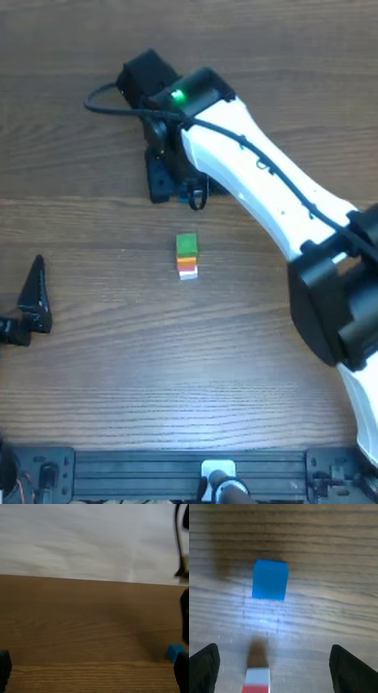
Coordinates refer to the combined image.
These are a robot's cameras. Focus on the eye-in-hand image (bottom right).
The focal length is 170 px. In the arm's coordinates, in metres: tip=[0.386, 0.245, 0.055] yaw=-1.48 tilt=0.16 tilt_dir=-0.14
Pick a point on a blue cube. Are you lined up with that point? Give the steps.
Blue cube: at (270, 579)
Where the gripper would land: (273, 606)
Offset right in the picture ≈ -0.003 m
Offset up in the picture ≈ 0.033 m
Picture right, in the arm's axes = (cos(yaw), sin(yaw)) = (cos(-1.48), sin(-1.48)) = (0.091, -0.996)
Picture up, in the arm's axes = (-sin(yaw), cos(yaw)) = (0.996, 0.091)
Move = offset right × picture right + offset up × picture up = -0.003 × (0.091, -0.996) + 0.033 × (0.996, 0.091) = (0.033, 0.006) m
Target = tip + move = (0.386, 0.245) + (0.033, 0.006) = (0.419, 0.251) m
Distance to move = √(0.033² + 0.006²) = 0.034 m
Lined up (within 0.02 m)? 0.034 ≥ 0.02, so no
